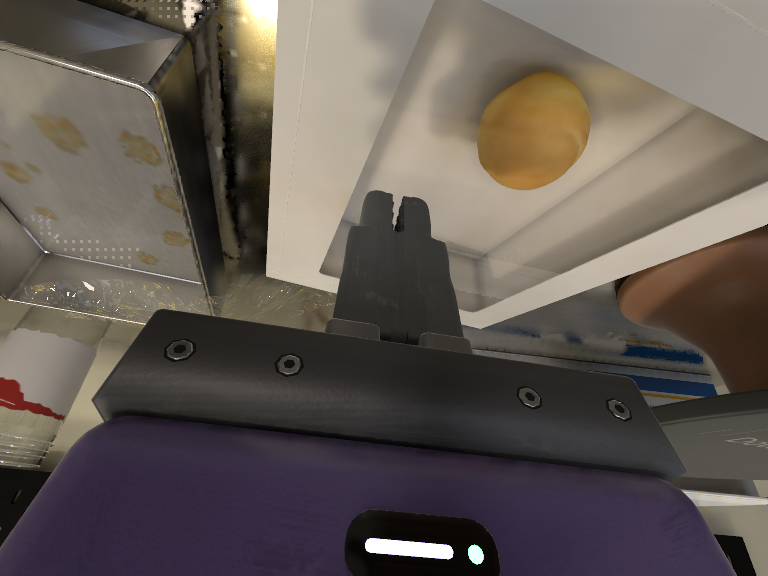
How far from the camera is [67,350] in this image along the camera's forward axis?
1.188 feet

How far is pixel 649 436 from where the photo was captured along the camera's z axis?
0.211 feet

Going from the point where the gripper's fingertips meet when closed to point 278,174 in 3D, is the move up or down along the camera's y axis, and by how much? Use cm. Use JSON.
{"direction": "up", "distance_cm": 1.8}

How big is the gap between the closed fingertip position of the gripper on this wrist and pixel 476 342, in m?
0.318

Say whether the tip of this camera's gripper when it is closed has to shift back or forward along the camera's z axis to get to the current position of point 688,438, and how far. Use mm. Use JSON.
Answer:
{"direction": "forward", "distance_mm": 59}

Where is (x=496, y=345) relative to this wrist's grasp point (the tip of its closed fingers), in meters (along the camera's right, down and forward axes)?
(0.133, 0.096, 0.287)

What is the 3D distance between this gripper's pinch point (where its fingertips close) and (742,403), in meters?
0.182

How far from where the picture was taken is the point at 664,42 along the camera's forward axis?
79mm

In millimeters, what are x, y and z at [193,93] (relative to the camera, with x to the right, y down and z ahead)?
(-99, -101, 188)

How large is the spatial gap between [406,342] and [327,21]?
0.078 meters

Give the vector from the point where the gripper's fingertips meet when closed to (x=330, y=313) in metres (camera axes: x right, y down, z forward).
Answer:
(-0.062, 0.055, 0.250)

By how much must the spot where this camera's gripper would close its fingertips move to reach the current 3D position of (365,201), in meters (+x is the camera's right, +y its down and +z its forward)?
(-0.010, -0.006, -0.017)

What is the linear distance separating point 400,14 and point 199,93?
0.160m

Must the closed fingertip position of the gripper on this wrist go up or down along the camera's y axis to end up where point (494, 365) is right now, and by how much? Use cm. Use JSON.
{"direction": "down", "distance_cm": 4.2}

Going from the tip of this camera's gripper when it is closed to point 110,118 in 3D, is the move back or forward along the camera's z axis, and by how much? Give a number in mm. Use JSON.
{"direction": "forward", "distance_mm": 61}

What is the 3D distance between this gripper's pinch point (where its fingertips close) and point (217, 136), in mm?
139

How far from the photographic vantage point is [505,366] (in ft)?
0.231

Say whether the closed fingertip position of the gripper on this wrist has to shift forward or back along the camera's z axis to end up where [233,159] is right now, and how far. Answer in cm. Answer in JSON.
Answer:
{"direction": "forward", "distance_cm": 8.1}

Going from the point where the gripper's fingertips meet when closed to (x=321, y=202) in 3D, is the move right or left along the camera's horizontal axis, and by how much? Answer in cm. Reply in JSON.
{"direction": "left", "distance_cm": 3.0}

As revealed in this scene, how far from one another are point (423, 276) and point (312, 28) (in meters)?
0.068
